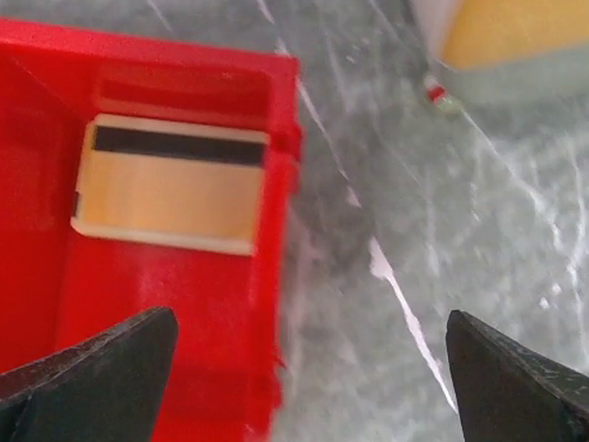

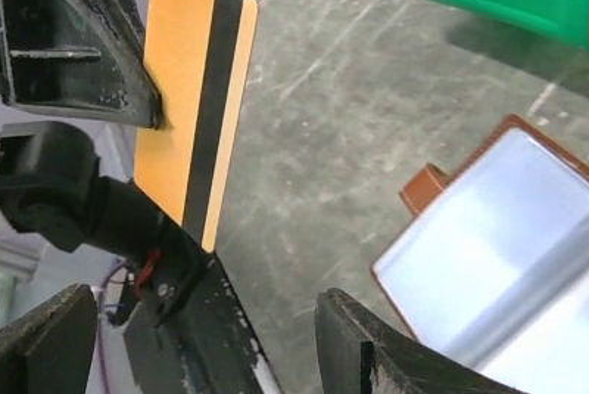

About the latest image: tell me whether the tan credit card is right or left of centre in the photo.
left
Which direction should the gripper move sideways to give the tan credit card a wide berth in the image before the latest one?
right
